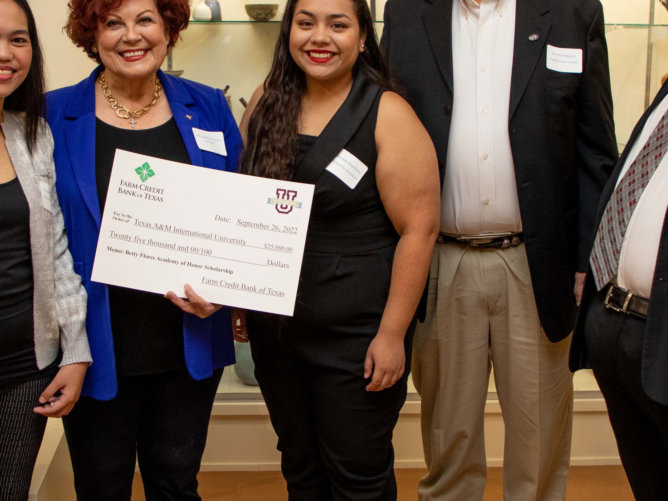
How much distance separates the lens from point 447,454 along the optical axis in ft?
8.73

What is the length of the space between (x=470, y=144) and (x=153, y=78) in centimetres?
87

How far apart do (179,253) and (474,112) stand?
92 centimetres

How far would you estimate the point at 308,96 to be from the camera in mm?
2255

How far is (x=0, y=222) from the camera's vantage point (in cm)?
191

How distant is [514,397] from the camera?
2578 mm

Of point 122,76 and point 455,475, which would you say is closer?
point 122,76

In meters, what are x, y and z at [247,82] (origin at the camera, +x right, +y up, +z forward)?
(-0.37, 0.72, 3.79)

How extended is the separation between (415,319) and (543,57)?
2.59ft

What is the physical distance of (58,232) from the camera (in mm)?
2043

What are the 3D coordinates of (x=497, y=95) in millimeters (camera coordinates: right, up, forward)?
(448, 426, 2447)

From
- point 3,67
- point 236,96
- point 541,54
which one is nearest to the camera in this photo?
point 3,67

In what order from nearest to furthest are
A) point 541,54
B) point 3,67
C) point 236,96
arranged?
1. point 3,67
2. point 541,54
3. point 236,96

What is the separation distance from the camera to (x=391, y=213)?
2.21 metres

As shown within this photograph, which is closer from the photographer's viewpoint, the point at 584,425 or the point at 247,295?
the point at 247,295

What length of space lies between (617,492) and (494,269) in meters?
1.64

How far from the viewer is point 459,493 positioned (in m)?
2.71

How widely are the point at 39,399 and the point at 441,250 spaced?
117 cm

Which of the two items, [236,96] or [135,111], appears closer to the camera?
[135,111]

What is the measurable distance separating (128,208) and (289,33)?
0.60 metres

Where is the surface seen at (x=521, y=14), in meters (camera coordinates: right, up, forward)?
(0.51, 0.65, 2.45)

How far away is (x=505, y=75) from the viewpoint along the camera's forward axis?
2.45 m

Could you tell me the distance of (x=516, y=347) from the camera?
8.32 feet
